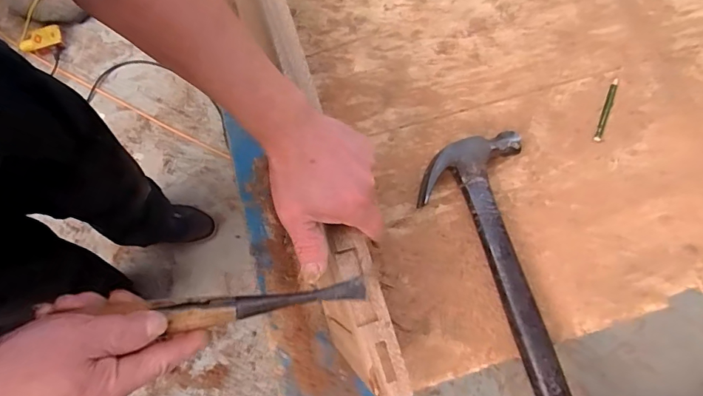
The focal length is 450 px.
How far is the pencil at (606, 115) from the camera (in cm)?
55.6
